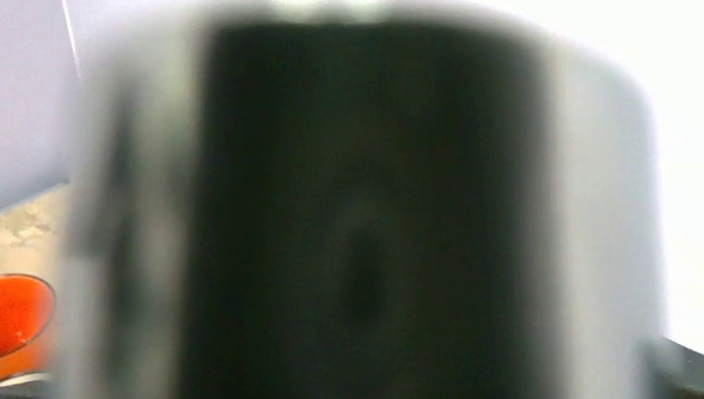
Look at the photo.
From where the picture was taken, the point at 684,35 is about 309 millimetres away.
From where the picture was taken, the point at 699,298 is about 365 millimetres away.
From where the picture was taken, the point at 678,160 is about 338 millimetres away.
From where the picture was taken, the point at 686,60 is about 313 millimetres away.
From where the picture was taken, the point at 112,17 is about 623 millimetres away.
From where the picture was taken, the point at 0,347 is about 482 millimetres away.
